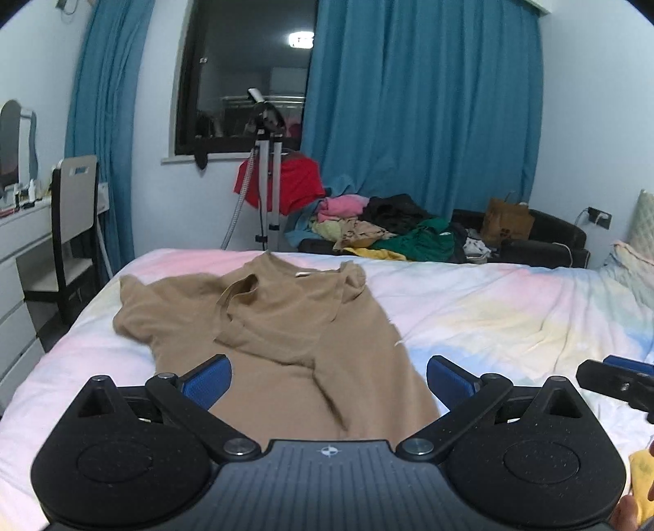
**Checking: how far is the spot at pixel [571, 244] from my camera right now in m? Tell me briefly.**
Roughly 1.35 metres.

**Measure the straight-line distance from the tan shirt at [287, 326] to the bed at [491, 311]. Give it in m. Tell me briefly.**
They're about 0.40 metres apart.

**how far apart the spot at pixel [562, 112] and the spot at pixel [217, 45]
Give it in m. Tell me briefly.**
Best guess: 2.28 metres.

